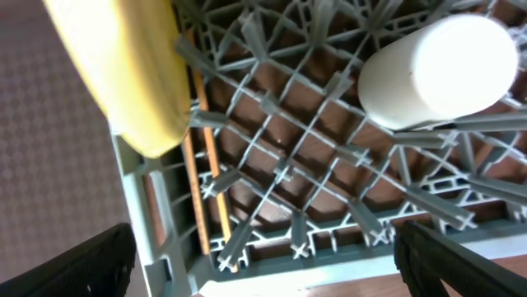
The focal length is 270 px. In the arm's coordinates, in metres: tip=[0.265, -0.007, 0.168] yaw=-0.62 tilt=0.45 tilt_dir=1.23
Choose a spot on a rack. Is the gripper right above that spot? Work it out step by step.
Rack: pixel (287, 172)
Where the gripper would land: (284, 182)
Gap right in the picture ≈ 0.004 m
Gap up in the picture ≈ 0.010 m
Picture right, in the arm's axes = (cos(yaw), sin(yaw)) = (cos(-0.62), sin(-0.62)) = (0.814, -0.581)
Picture up, in the arm's axes = (-sin(yaw), cos(yaw)) = (0.581, 0.814)
Move = gap right × picture right + gap up × picture up = 0.004 × (0.814, -0.581) + 0.010 × (0.581, 0.814) = (0.009, 0.006) m
Target = tip + move = (0.265, -0.007) + (0.009, 0.006) = (0.274, -0.001) m
Length of the move = √(0.009² + 0.006²) = 0.011 m
Lined up (within 0.02 m)? 0.011 < 0.02, so yes
